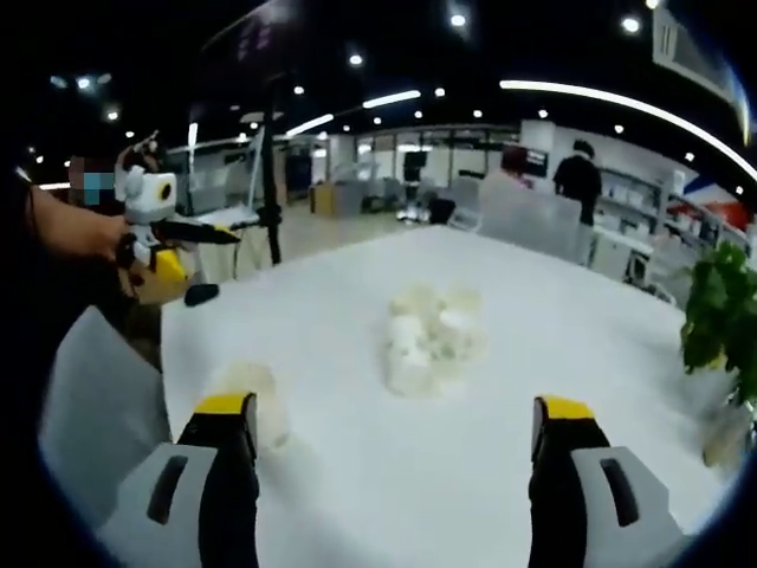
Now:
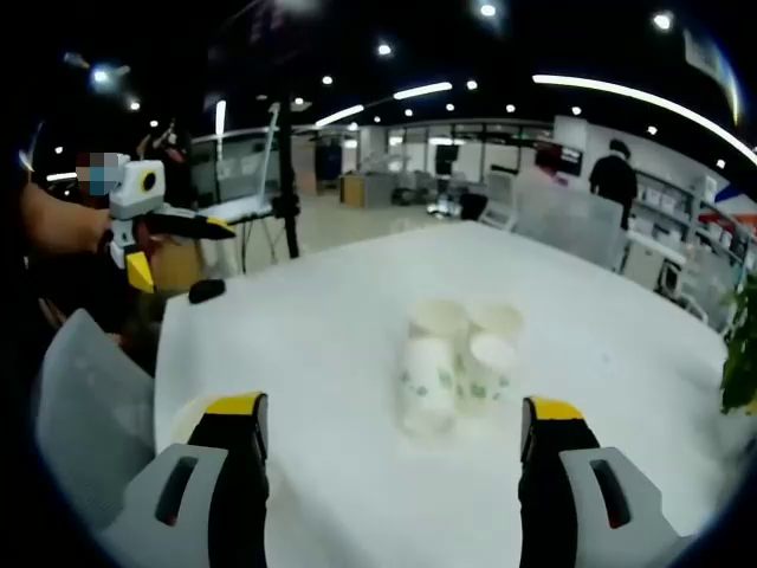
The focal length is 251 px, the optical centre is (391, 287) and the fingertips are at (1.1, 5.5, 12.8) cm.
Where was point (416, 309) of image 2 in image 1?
[395, 303]
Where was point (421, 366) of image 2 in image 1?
[403, 351]
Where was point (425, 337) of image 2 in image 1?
[405, 327]
